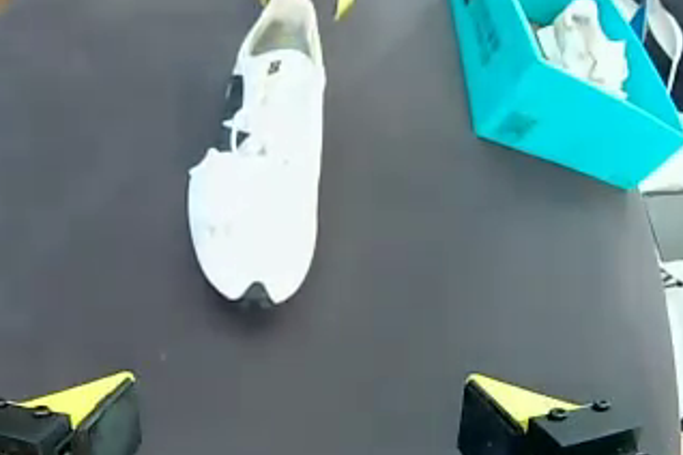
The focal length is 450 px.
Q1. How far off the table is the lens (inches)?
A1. about 14.0 inches

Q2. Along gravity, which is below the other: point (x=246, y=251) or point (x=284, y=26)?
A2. point (x=246, y=251)

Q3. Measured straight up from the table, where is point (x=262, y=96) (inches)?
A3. about 3.5 inches

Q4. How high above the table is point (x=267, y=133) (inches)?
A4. about 3.2 inches

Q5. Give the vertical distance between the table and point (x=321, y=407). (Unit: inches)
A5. about 0.0 inches

